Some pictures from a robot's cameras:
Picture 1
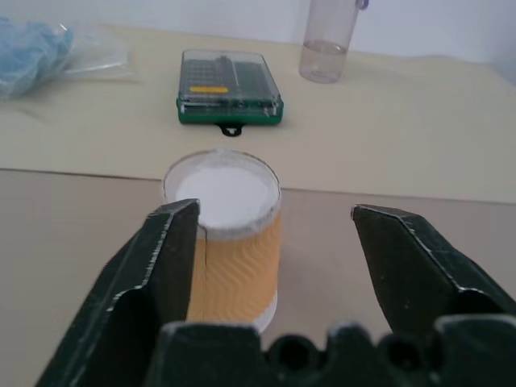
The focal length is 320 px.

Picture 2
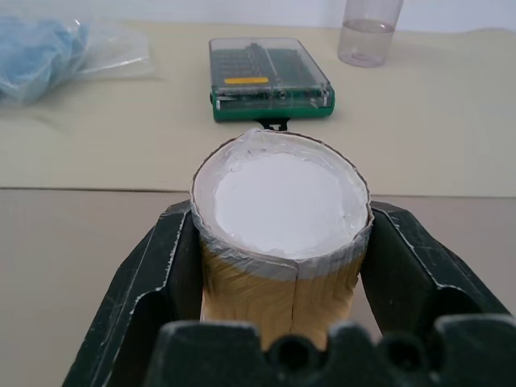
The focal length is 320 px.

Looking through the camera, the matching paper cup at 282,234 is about 7.8 cm away.
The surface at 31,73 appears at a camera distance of 28.9 cm.
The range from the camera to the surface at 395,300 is 7.1 cm.
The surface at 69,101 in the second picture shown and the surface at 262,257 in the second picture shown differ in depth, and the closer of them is the surface at 262,257 in the second picture shown.
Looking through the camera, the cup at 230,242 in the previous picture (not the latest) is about 12.6 cm away.
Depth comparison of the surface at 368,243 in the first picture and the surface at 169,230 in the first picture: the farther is the surface at 368,243 in the first picture.
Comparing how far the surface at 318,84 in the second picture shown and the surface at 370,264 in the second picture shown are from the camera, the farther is the surface at 318,84 in the second picture shown.
